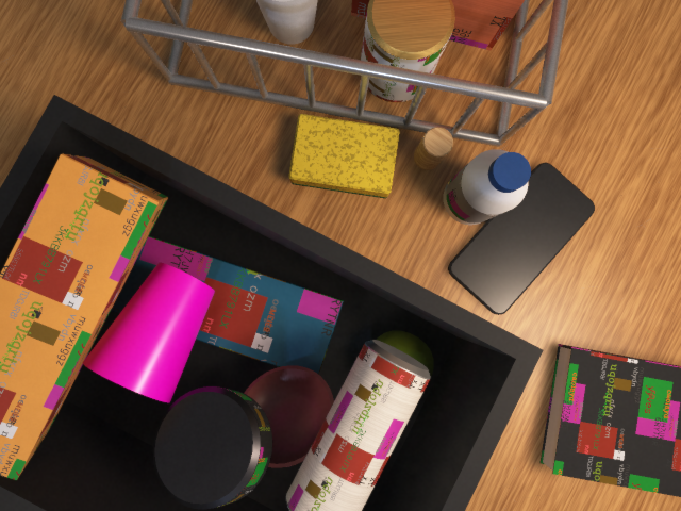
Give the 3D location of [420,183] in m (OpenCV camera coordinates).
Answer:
(0.082, -0.073, 0.537)

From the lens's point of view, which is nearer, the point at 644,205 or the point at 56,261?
the point at 56,261

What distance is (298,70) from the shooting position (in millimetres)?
542

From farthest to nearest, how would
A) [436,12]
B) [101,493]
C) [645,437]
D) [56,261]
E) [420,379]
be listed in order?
[645,437] → [436,12] → [101,493] → [420,379] → [56,261]

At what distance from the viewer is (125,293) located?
1.493 feet

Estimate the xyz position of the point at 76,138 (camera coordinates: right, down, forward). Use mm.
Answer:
(-195, -86, 388)

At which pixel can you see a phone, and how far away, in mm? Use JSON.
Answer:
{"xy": [521, 240], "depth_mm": 527}

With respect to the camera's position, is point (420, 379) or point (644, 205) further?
point (644, 205)

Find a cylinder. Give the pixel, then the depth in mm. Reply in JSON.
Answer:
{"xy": [433, 148], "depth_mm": 482}

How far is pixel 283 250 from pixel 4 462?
0.28 m

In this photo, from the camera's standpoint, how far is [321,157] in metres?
0.51

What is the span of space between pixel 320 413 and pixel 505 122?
33.5 cm

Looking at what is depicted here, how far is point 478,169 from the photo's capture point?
438 millimetres

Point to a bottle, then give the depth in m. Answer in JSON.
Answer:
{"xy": [487, 186], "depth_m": 0.430}

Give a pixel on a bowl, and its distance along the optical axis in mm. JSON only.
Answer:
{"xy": [292, 410], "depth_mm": 448}

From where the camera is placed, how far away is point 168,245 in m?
0.46

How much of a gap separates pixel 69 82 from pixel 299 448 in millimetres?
427

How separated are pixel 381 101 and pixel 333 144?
0.08 meters

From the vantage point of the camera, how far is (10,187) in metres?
0.36

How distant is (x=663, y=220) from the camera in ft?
1.77

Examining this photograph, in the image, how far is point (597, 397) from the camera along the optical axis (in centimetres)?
49.6
